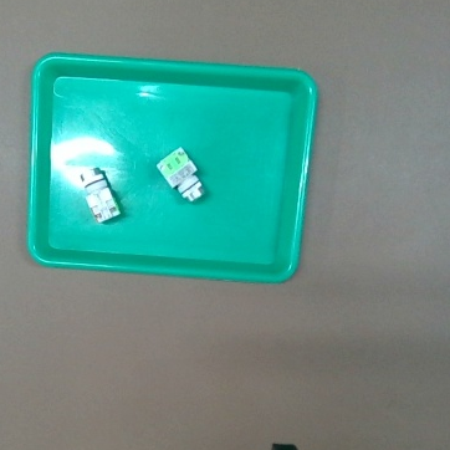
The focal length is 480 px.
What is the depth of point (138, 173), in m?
0.605
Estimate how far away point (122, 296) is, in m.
0.633
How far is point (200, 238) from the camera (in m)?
0.617
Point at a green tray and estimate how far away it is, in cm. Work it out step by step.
Pixel: (168, 266)
Opposite edges: (30, 157), (309, 178)
Apparent span = √((309 − 30)² + (178 − 157)²) = 280 px
Real span ≈ 33.8 cm
Distance = focal length × real span ÷ apparent span = 480 × 33.8 ÷ 280 = 57.9 cm
